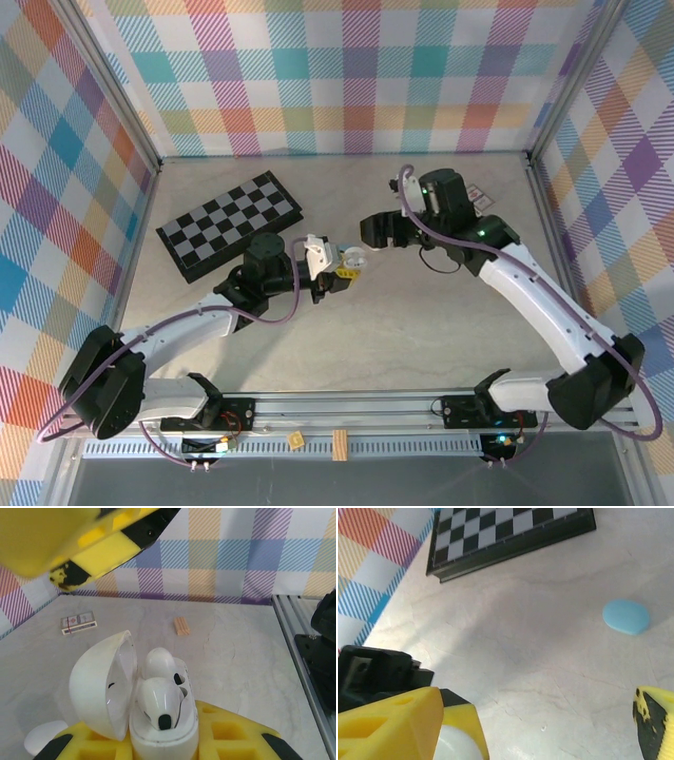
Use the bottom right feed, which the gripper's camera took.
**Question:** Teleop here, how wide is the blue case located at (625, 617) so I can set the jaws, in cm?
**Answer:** That'd be about 6.0 cm.

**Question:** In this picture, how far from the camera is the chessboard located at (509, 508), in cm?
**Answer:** Close to 49.6 cm.

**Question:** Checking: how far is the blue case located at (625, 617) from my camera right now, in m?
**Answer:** Maybe 0.338 m.

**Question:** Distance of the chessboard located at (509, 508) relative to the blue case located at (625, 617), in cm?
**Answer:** I get 30.3 cm.

